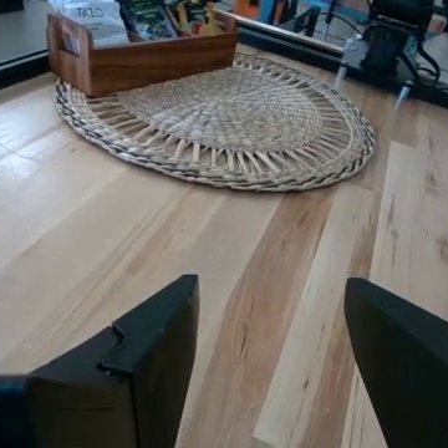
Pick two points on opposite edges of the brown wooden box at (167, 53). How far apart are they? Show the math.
Actual span ≈ 24.9 cm
Edge pixels: (49, 55), (234, 52)
Span in the image = √((234 − 49)² + (55 − 52)²) = 185 px
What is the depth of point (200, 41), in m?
0.523
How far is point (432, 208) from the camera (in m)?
0.404
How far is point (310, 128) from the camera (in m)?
0.483
